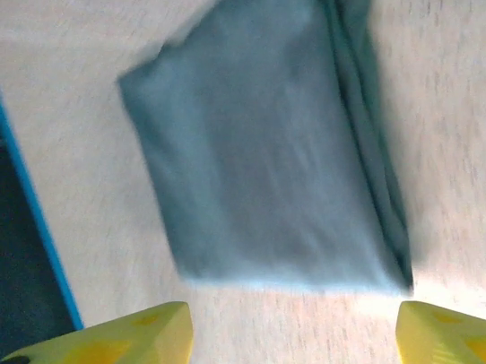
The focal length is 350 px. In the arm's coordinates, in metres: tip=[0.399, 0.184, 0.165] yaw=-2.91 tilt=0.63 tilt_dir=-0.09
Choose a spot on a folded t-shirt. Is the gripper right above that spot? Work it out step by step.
Folded t-shirt: pixel (269, 167)
Spot straight below the gripper: (434, 188)
Gap right in the picture ≈ -0.101 m
Gap up in the picture ≈ 0.008 m
Picture right, in the arm's axes = (cos(yaw), sin(yaw)) = (cos(-2.91), sin(-2.91)) = (-0.973, -0.230)
Picture up, in the arm's axes = (-sin(yaw), cos(yaw)) = (0.230, -0.973)
Move = gap right * picture right + gap up * picture up = -0.101 * (-0.973, -0.230) + 0.008 * (0.230, -0.973) = (0.100, 0.015) m
New position = tip + move = (0.399, 0.184) + (0.100, 0.015) = (0.499, 0.199) m
Length of the move = sqrt(0.100^2 + 0.015^2) = 0.101 m
Lined up (within 0.02 m)? 0.101 >= 0.02, so no
